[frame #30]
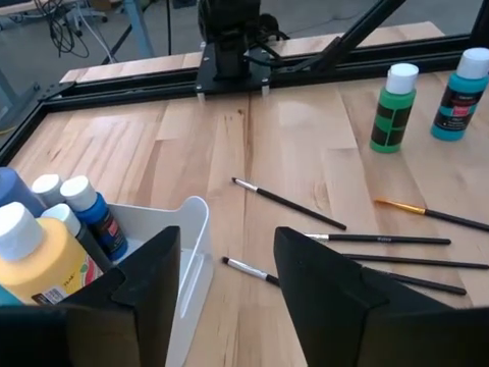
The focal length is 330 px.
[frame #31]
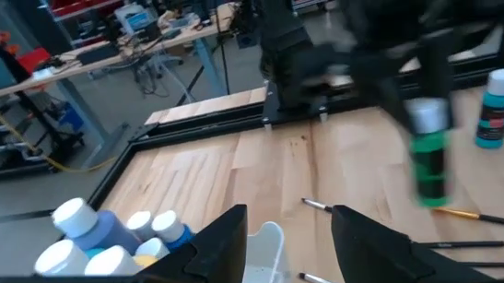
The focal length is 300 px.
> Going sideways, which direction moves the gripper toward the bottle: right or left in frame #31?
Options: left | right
right
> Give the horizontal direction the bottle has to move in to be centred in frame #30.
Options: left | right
left
